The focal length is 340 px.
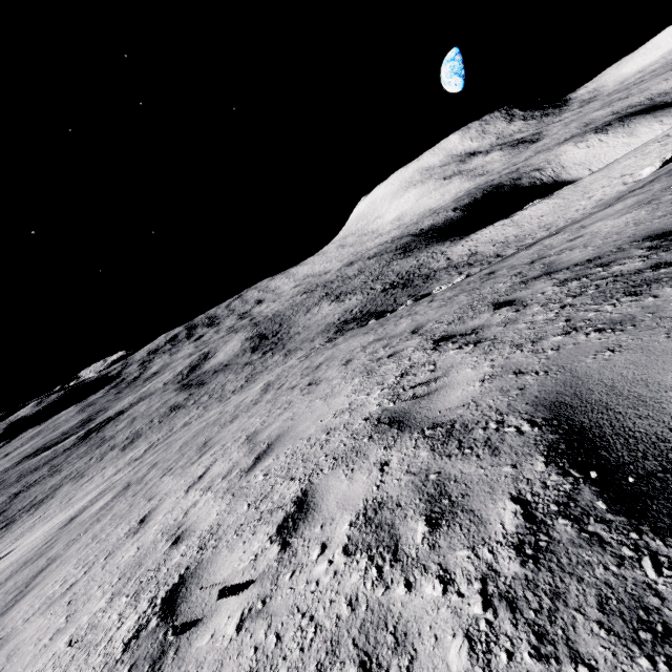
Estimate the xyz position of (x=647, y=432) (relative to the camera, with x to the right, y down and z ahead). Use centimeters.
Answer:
(131, 40, 141)

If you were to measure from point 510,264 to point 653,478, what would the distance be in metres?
9.26

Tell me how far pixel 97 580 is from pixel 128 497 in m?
6.04

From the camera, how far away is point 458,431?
87.9 inches

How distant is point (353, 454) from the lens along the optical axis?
2.91 metres

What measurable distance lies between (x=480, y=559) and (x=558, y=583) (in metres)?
0.28

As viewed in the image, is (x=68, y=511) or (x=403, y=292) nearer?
(x=68, y=511)

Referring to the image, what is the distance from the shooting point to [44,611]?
4402 mm

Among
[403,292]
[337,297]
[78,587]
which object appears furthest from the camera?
[337,297]

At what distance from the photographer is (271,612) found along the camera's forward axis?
5.56 feet

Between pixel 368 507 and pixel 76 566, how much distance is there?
6.49 meters

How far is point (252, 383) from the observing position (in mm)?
32781

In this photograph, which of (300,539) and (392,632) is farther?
(300,539)

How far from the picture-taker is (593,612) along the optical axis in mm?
953

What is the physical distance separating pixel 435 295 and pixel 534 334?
9763 mm

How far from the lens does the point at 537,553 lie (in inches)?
46.9

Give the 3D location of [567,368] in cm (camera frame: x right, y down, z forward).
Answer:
(155, 21, 224)

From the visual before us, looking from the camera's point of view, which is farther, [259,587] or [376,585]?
[259,587]

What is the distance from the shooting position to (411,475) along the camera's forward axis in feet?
6.84

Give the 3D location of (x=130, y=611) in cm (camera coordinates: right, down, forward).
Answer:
(-164, 220, 269)

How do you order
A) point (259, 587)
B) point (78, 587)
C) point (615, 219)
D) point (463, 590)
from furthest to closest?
point (615, 219) → point (78, 587) → point (259, 587) → point (463, 590)

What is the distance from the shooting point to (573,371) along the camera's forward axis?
2.17 metres

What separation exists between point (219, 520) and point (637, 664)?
3.34 m
